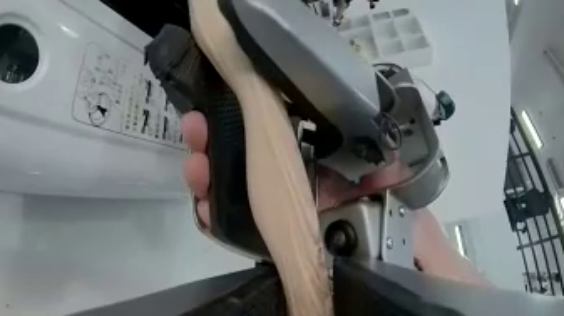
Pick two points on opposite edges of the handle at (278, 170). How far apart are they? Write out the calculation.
Actual size ≈ 2.3 cm
Edge pixels: (246, 180), (303, 163)
Size in pixels = √((303 − 246)² + (180 − 163)²) = 59 px
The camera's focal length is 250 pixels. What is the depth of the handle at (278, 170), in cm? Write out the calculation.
Distance from the camera = focal length × actual size / size in pixels = 250 × 2.3 / 59 = 9.7 cm
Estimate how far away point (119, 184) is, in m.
0.11
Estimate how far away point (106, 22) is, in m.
0.10
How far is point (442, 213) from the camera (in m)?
2.10
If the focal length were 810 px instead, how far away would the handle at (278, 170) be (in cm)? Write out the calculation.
Distance from the camera = focal length × actual size / size in pixels = 810 × 2.3 / 59 = 31.6 cm
